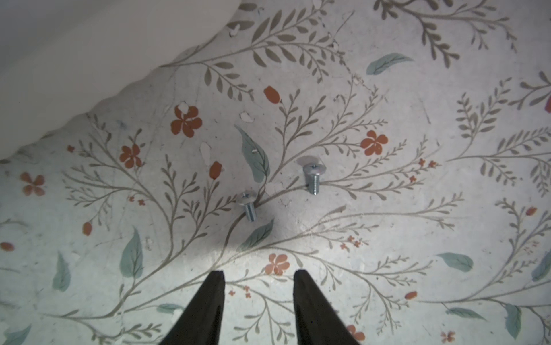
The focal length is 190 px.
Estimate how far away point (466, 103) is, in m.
0.105
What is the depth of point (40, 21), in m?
0.092
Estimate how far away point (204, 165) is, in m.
0.108
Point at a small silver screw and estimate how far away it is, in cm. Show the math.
Pixel: (314, 169)
Edge pixels: (308, 188), (316, 163)
Apparent size = √((316 − 308)² + (188 − 163)²) = 26 px
Real size ≈ 1.4 cm
Distance from the camera = focal length × real size ÷ apparent size = 190 × 1.4 ÷ 26 = 10.2 cm
